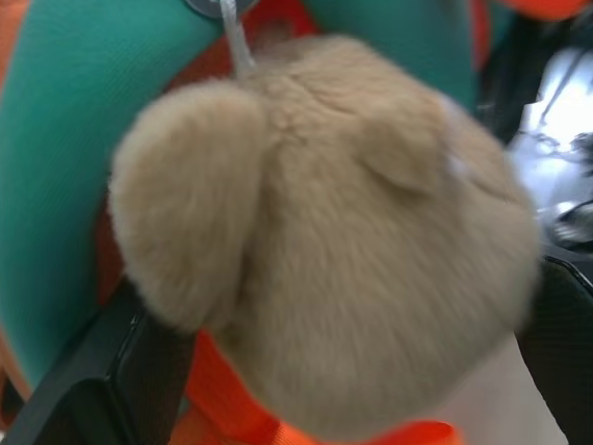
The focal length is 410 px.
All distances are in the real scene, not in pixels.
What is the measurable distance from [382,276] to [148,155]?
41 millimetres

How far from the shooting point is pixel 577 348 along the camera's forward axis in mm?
69

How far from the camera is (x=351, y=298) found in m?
0.07

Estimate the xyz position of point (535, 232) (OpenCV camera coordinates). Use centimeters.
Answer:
(4.3, 0.2, 7.2)

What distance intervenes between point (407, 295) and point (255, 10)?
0.06 metres

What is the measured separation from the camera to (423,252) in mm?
65

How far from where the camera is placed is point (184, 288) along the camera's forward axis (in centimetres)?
6.6

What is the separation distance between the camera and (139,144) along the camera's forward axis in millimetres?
63

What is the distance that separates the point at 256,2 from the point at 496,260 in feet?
0.21

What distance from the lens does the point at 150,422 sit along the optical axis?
6.7 centimetres

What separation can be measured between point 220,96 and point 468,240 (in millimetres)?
46

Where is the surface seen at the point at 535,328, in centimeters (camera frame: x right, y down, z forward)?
(4.7, 2.1, 7.9)

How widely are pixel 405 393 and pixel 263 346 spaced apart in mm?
25

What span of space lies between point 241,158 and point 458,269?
3.9 cm

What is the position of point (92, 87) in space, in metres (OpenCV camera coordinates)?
(-0.033, -0.022, 0.067)

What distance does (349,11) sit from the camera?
0.08 m

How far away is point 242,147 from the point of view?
0.208 feet

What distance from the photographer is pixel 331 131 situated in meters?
0.07
